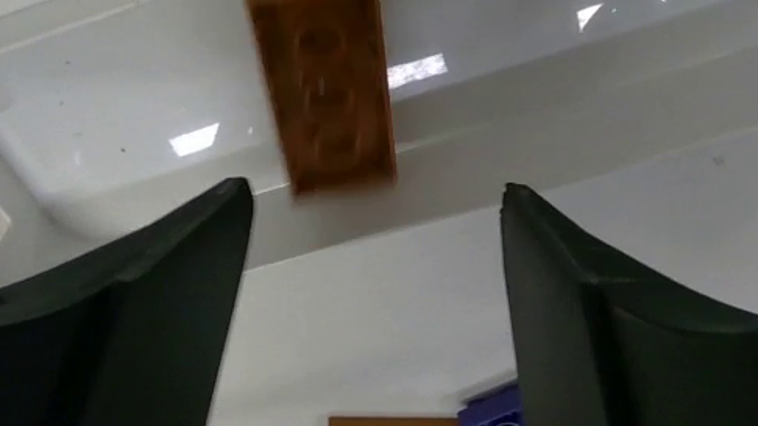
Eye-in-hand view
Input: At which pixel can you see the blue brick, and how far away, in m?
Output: (490, 422), 0.269 m
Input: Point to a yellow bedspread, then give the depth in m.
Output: yellow bedspread not visible
